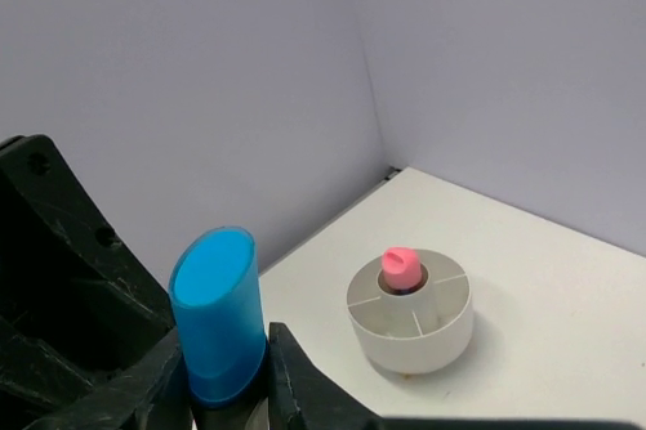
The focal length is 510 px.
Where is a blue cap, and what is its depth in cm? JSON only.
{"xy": [215, 278], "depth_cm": 10.3}
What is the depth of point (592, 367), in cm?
56.8
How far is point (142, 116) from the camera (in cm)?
69.9
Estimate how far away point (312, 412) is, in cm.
8.2
